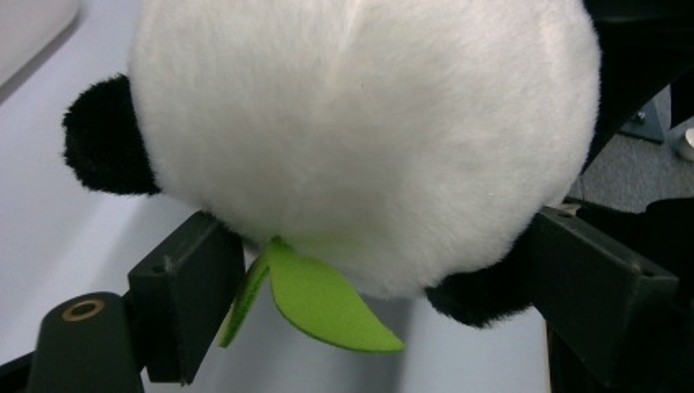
[request] In this picture, how far from the camera is the spot at pixel column 449, row 166? No need to be exact. Say it as you would aloud.
[reply] Seven centimetres
[request] need distance the spot at pixel column 131, row 207 to the spot at pixel column 247, row 223
No need to be exact. Say it as you would aloud.
[reply] Thirteen centimetres
[request] How far does the spot at pixel column 247, row 223 lie from the point of view of this shot? No need to be exact. Say it as you would aloud.
[reply] Eight centimetres
[request] Based on this photo, what's the distance between the spot at pixel column 432, row 171 and the spot at pixel column 691, row 234? No need to be exact. Say it as you would aloud.
[reply] Thirty-one centimetres
[request] Can you measure the spot at pixel column 449, row 166 to the spot at pixel column 347, row 172? No need to be exact. Say it as you would aloud.
[reply] Two centimetres
